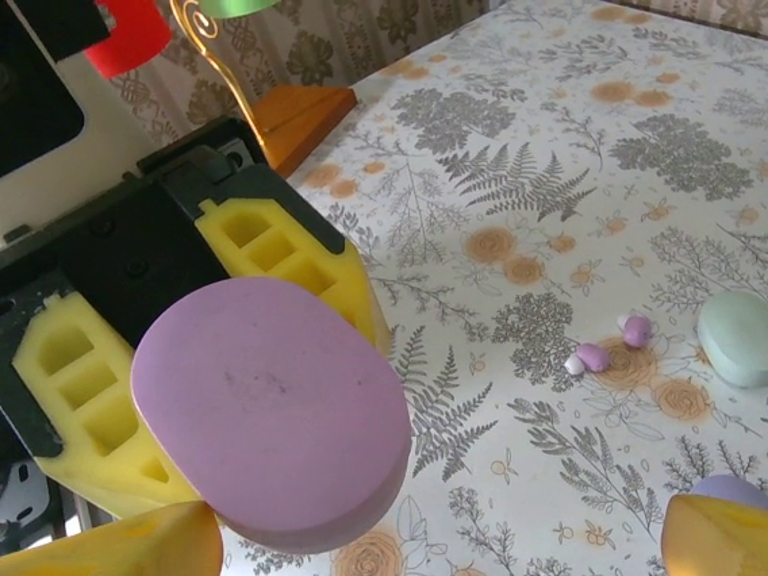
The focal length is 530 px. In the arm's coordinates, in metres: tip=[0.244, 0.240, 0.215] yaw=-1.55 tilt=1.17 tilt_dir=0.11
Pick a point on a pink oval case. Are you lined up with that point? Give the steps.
Pink oval case: pixel (275, 406)
Where the gripper would land if it went straight down: below the image
Offset right in the image ≈ -0.028 m
Offset up in the image ≈ 0.018 m
Image right, in the arm's axes = (cos(yaw), sin(yaw)) = (cos(-1.55), sin(-1.55)) = (0.021, -1.000)
Image up, in the arm's axes = (-sin(yaw), cos(yaw)) = (1.000, 0.021)
Move = offset right × image right + offset up × image up = -0.028 × (0.021, -1.000) + 0.018 × (1.000, 0.021) = (0.017, 0.028) m
Goal = tip + move = (0.244, 0.240) + (0.017, 0.028) = (0.261, 0.268) m
Length of the move = √(0.017² + 0.028²) = 0.033 m
Lined up (within 0.02 m)? 0.033 ≥ 0.02, so no
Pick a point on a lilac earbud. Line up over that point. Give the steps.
Lilac earbud: pixel (636, 325)
Where the gripper would land if it went straight down: below the image
Offset right in the image ≈ 0.093 m
Offset up in the image ≈ 0.184 m
Image right, in the arm's axes = (cos(yaw), sin(yaw)) = (cos(-1.55), sin(-1.55)) = (0.021, -1.000)
Image up, in the arm's axes = (-sin(yaw), cos(yaw)) = (1.000, 0.021)
Move = offset right × image right + offset up × image up = 0.093 × (0.021, -1.000) + 0.184 × (1.000, 0.021) = (0.186, -0.089) m
Goal = tip + move = (0.244, 0.240) + (0.186, -0.089) = (0.430, 0.151) m
Length of the move = √(0.186² + (-0.089)²) = 0.206 m
Lined up before the move (within 0.02 m)? 0.206 ≥ 0.02, so no
